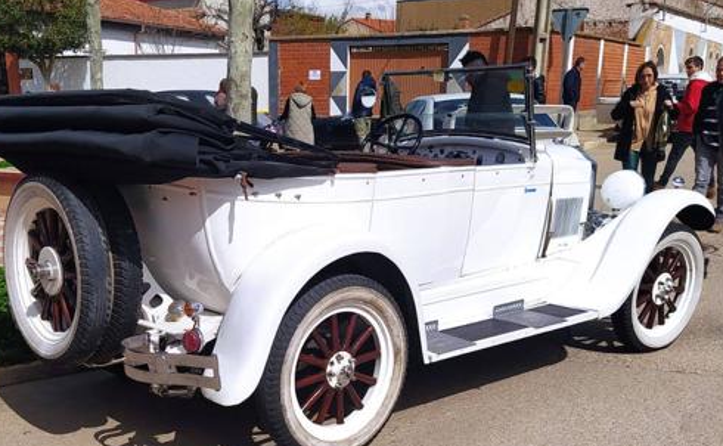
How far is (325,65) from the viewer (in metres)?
20.3

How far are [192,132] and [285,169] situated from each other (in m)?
0.41

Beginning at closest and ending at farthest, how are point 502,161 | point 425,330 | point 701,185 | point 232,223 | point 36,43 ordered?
1. point 232,223
2. point 425,330
3. point 502,161
4. point 701,185
5. point 36,43

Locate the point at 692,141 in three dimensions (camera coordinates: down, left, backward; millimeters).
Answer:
(-946, -3828, -8470)

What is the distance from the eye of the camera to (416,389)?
13.6ft

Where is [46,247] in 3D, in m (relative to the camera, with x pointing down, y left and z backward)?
(0.11, 1.43, -3.37)

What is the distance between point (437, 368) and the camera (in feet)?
14.7

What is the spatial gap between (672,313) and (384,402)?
242 cm

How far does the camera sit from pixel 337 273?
331 centimetres

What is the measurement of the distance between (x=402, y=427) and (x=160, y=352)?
1296 mm

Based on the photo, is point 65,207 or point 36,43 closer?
point 65,207

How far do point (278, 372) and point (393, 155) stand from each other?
5.55 feet

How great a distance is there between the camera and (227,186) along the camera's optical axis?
3.03m

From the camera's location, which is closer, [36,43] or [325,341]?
[325,341]

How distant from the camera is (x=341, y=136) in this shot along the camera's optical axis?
12987mm

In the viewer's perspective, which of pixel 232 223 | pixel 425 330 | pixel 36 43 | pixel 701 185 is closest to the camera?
pixel 232 223

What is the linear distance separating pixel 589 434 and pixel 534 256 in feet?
4.18

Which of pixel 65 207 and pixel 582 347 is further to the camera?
pixel 582 347

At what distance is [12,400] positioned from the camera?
4.04 metres

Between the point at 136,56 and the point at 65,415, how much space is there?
2112 centimetres

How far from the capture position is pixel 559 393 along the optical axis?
160 inches

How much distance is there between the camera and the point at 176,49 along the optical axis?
3062cm

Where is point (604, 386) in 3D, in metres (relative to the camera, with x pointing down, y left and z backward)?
(0.92, -1.37, -4.18)
